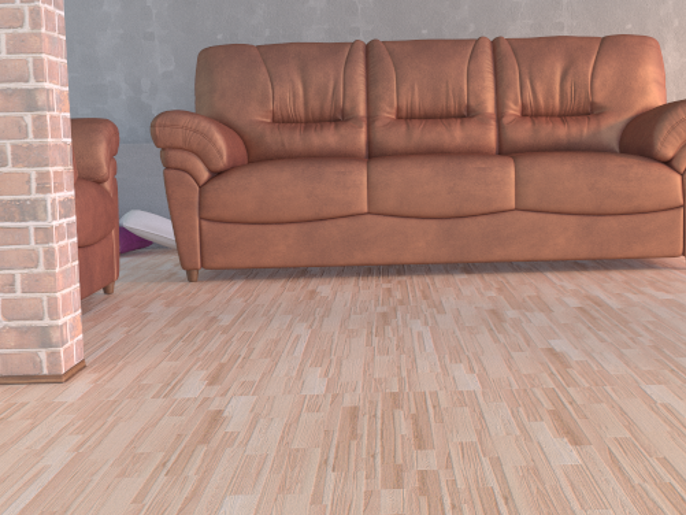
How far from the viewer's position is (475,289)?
419 centimetres

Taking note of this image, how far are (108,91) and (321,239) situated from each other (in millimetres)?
2191

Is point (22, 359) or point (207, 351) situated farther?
point (207, 351)

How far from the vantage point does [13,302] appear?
108 inches

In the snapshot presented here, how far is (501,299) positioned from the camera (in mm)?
3921

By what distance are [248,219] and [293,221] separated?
17 cm

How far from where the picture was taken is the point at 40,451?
214 centimetres

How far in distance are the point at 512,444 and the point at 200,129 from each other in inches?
109

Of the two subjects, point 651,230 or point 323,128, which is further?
point 323,128

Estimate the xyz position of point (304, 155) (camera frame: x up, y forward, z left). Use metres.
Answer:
(0.43, 5.18, 0.16)

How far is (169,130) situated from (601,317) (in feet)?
6.25

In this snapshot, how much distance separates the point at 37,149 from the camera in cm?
271

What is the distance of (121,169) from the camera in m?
6.20

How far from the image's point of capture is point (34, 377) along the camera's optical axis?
275cm

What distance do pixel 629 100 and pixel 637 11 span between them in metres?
1.19

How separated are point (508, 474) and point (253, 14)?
472 cm

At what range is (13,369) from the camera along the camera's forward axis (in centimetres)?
275

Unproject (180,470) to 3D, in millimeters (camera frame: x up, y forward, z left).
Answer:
(-346, 1978, 264)

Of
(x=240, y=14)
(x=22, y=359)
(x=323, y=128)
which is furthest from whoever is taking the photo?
(x=240, y=14)

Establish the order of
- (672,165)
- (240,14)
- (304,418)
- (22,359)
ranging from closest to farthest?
(304,418)
(22,359)
(672,165)
(240,14)

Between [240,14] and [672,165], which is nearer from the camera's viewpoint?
[672,165]

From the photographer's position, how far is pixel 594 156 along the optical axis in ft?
15.1

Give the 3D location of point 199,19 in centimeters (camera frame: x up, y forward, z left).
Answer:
(122, 629, 73)
